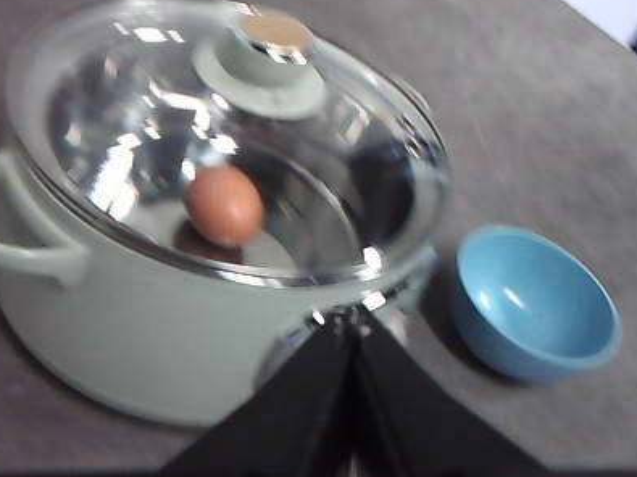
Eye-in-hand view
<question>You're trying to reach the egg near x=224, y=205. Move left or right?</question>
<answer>left</answer>
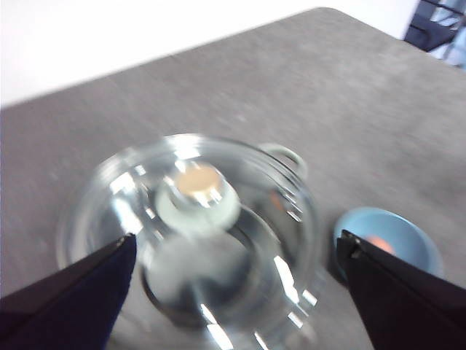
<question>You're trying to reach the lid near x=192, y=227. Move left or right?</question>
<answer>left</answer>
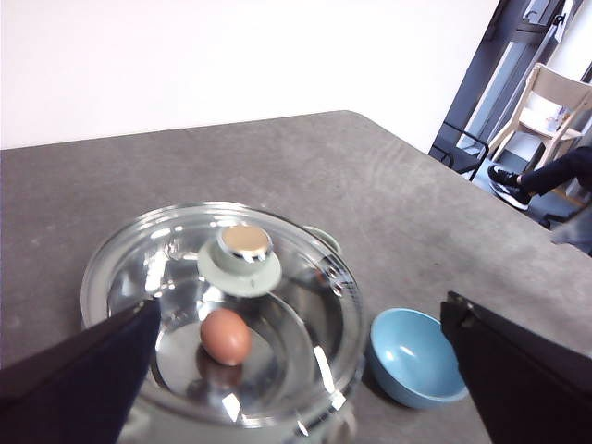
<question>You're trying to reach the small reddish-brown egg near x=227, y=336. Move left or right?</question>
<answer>left</answer>
